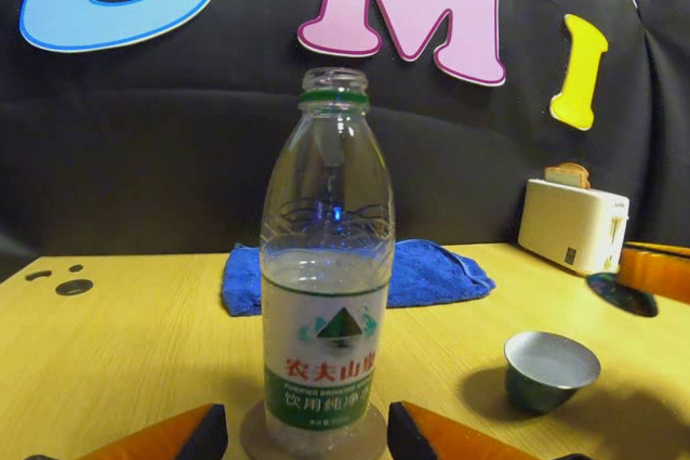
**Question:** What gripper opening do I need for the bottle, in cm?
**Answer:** 5.5

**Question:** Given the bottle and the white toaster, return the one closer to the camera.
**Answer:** bottle

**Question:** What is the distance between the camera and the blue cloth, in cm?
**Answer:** 42.7

